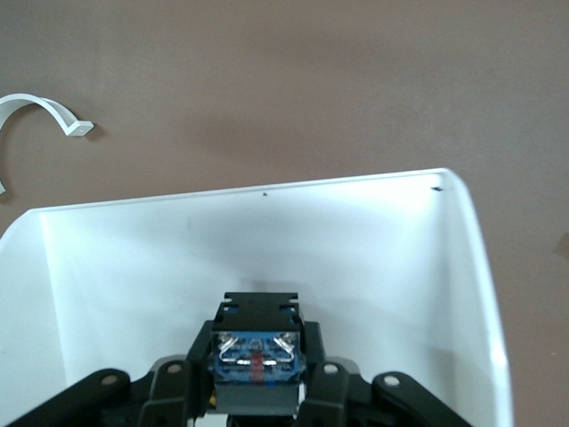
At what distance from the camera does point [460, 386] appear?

17.9 centimeters

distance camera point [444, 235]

18.5 centimeters

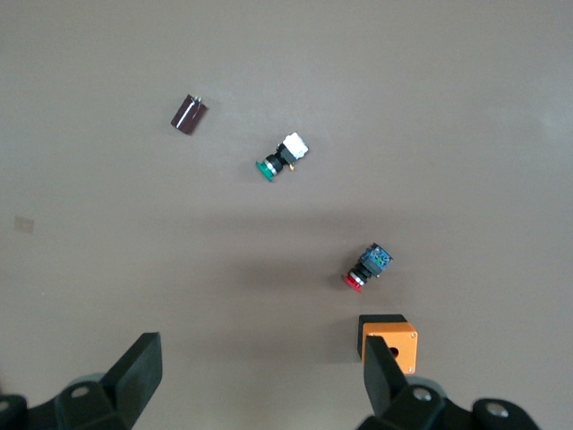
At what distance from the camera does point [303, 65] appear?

51.8 centimeters

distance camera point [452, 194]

55.7 centimeters

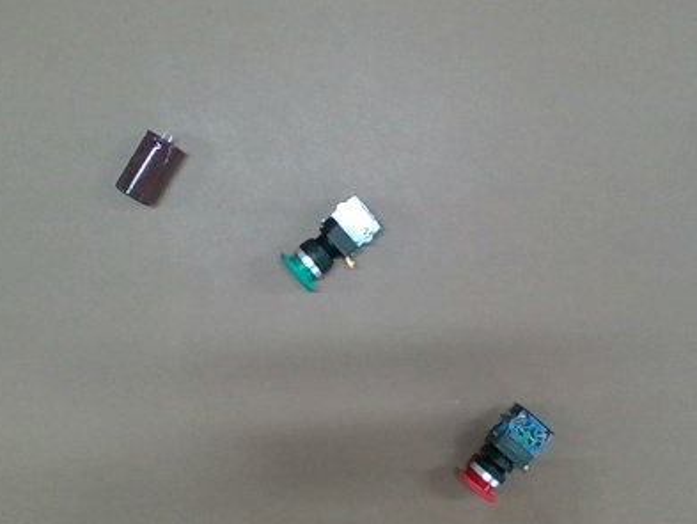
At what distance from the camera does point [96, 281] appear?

55.7 centimeters

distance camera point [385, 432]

56.6 centimeters

